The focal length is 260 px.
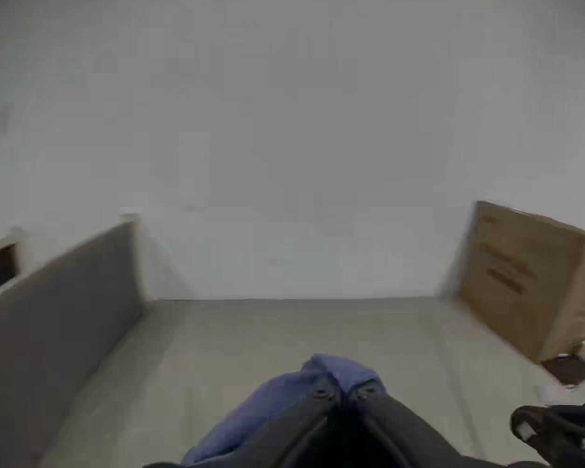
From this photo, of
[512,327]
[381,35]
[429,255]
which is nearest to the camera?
[512,327]

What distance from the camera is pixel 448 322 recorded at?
0.931 metres

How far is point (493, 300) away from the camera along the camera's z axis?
0.870 metres

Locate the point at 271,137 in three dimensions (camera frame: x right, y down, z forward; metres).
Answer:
(-0.087, -0.360, 0.962)

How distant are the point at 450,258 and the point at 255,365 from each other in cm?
97.6

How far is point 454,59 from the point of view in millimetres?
864

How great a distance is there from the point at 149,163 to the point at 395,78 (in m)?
1.022

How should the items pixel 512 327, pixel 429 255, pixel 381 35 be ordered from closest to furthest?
pixel 512 327
pixel 381 35
pixel 429 255

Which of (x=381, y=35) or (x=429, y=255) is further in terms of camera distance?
(x=429, y=255)

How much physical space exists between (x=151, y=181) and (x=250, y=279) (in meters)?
0.576

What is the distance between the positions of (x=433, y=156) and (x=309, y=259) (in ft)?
2.225

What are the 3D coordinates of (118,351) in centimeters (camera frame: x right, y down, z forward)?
(-62.5, 37.1, 74.4)

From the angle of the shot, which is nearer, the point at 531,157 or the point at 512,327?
the point at 512,327

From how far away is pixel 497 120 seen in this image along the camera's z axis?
92.0cm

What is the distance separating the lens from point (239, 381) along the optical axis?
657mm

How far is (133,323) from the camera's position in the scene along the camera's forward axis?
0.918 metres

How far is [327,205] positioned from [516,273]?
0.801 metres

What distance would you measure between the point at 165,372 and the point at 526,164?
1779 millimetres

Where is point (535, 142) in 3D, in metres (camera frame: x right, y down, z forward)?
(1.216, -0.542, 0.931)

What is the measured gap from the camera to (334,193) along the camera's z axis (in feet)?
3.319

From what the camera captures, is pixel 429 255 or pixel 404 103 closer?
pixel 404 103

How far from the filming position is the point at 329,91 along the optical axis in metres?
0.921

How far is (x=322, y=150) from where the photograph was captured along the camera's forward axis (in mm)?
975
